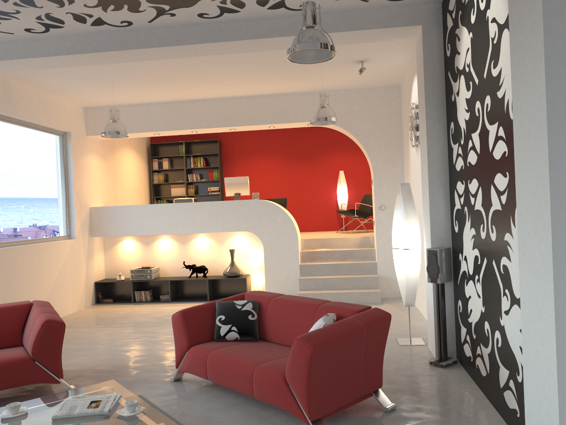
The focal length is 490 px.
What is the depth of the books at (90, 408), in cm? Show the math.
Edges: (51, 419), (121, 394)
Real span ~ 48.8 cm
Span in the image = sqrt((121 - 51)**2 + (419 - 394)**2) = 74 px
Depth = focal length * real span / span in the image = 490 * 48.8 / 74 = 323.1 cm
